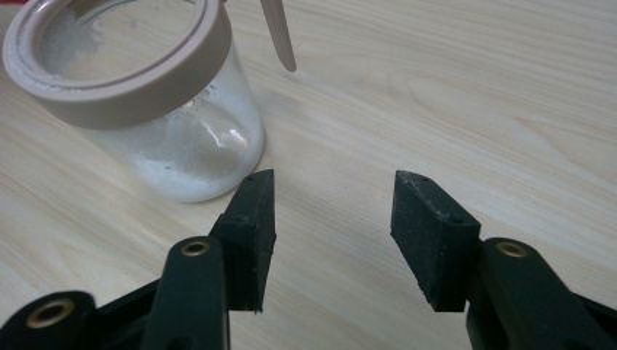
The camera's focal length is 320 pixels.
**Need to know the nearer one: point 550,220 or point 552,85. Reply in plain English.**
It looks like point 550,220 is nearer.

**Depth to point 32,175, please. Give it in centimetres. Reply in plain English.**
The camera is 19.8 cm from point 32,175.

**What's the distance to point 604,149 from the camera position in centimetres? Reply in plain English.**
About 17.9 cm.

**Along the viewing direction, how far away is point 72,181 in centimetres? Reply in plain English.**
19.4 cm or so.

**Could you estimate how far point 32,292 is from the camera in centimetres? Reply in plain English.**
16.5 cm from the camera.

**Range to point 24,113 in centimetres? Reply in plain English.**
Somewhere near 22.1 cm.

